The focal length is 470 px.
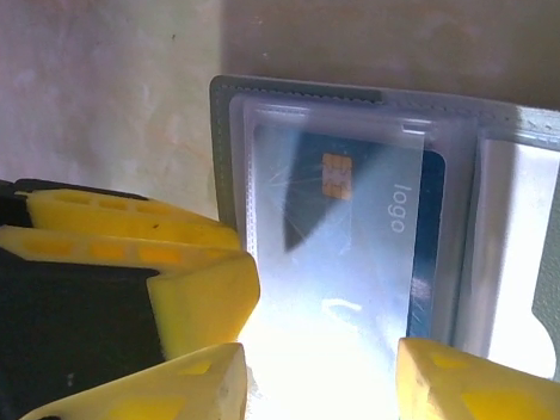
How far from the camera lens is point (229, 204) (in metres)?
0.163

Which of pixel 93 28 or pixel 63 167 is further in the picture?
pixel 63 167

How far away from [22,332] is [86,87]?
0.473 ft

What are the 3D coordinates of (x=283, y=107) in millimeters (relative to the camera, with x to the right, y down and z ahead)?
(1, -27, 122)

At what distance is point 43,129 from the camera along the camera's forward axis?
0.252 metres

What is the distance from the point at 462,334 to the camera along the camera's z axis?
0.109m

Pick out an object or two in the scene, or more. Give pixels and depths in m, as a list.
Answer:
- blue card [357, 216]: 0.116 m

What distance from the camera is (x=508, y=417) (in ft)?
0.231

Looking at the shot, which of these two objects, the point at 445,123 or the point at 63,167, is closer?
the point at 445,123

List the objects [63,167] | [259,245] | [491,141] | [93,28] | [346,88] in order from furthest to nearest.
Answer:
[63,167] → [93,28] → [259,245] → [346,88] → [491,141]

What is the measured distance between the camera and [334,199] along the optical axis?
0.119m

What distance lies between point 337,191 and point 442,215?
0.027 meters

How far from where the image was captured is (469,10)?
9.4 cm

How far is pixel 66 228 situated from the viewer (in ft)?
0.454

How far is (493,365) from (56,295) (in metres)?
0.082

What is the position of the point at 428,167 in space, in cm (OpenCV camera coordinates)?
(3.3, -0.9, 10.2)

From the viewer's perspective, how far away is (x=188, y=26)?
15.5 centimetres

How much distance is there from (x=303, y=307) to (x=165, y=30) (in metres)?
0.107
